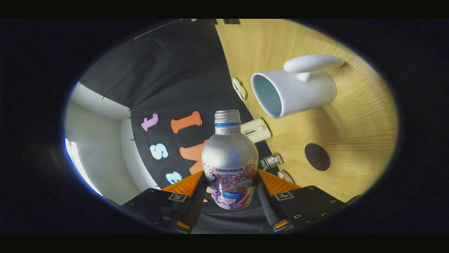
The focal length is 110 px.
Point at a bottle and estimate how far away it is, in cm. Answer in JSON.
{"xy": [229, 155], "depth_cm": 9.9}
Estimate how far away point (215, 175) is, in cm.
10.4
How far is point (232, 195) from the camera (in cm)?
10.6
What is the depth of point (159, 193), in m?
0.07
